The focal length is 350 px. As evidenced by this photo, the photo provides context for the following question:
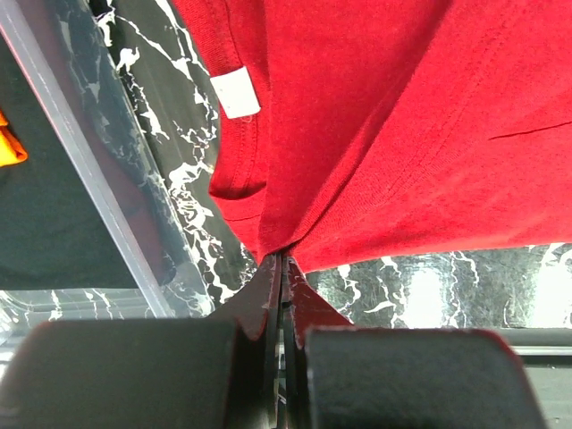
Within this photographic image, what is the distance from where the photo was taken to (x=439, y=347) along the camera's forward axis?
33mm

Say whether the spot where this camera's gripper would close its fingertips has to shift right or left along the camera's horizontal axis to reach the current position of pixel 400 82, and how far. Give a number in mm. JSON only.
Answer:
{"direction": "right", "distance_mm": 60}

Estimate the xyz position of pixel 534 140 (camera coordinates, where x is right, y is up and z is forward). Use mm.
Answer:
(135, 42, 189)

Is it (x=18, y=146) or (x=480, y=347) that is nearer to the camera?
(x=480, y=347)

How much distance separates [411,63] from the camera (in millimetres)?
172

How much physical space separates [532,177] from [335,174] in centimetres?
11.5

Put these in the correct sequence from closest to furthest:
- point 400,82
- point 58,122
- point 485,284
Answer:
point 58,122, point 400,82, point 485,284

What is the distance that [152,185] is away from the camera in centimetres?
24.4

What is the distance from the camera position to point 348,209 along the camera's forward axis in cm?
20.2

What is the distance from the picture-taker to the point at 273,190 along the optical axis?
0.21m

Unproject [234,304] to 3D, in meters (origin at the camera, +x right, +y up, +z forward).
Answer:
(-0.014, -0.022, 0.090)

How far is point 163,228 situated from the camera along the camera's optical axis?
25.6cm

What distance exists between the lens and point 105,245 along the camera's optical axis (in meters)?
0.26

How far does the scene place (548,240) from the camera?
0.719 ft

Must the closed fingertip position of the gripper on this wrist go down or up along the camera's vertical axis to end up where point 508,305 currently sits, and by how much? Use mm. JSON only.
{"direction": "down", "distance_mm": 46}

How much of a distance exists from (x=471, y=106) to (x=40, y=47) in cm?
19.0

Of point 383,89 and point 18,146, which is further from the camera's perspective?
point 18,146

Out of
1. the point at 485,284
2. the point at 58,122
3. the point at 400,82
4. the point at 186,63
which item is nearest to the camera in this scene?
the point at 58,122

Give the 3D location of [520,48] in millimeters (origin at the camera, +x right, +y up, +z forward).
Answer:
(109, 79, 160)

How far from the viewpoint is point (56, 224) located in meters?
0.25

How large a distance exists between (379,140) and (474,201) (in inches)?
3.08

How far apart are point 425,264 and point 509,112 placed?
0.12 m

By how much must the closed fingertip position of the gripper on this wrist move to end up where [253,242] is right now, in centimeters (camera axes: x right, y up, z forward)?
(-2.3, 0.1, 10.5)

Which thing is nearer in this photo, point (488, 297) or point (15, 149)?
point (15, 149)

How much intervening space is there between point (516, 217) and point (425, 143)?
83 millimetres

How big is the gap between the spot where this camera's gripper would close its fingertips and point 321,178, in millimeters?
68

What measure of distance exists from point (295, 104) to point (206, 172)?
0.08 meters
